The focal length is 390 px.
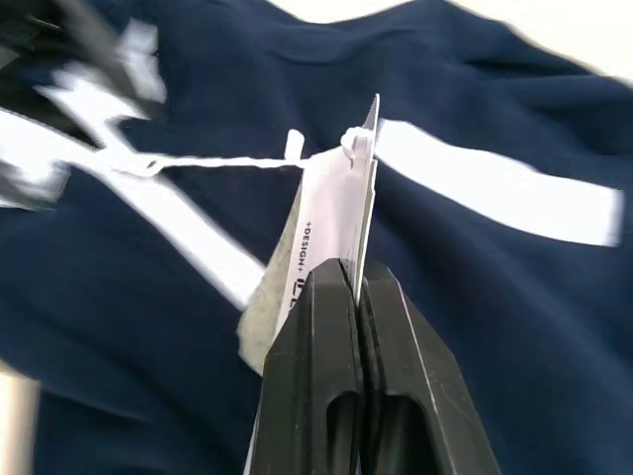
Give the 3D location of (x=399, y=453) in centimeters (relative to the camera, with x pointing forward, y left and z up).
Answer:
(6.1, -1.4, -3.4)

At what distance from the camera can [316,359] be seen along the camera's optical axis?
0.060 meters

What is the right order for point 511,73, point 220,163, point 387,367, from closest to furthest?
1. point 387,367
2. point 220,163
3. point 511,73

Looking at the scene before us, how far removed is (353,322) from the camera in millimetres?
67

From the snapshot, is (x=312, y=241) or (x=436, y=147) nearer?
(x=312, y=241)

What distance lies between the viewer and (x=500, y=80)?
224 millimetres

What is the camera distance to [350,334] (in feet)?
0.212

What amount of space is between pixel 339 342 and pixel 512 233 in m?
0.135

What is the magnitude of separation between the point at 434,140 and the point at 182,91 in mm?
124

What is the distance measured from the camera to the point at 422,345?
2.52 inches

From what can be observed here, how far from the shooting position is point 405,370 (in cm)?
5.9

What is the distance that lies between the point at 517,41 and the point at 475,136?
90mm

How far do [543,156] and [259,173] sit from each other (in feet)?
0.472

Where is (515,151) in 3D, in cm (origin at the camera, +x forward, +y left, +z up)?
(19.5, -10.3, 4.3)

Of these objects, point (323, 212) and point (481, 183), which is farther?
point (481, 183)

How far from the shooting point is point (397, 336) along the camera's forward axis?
6.5cm

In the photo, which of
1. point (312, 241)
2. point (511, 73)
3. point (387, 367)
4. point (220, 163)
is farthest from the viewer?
point (511, 73)

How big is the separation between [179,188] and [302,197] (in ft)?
0.195

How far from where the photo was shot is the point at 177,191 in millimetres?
158

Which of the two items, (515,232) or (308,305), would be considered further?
(515,232)

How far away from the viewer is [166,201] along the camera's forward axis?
155 millimetres

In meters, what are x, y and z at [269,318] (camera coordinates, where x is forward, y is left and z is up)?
(0.125, 0.013, -0.026)
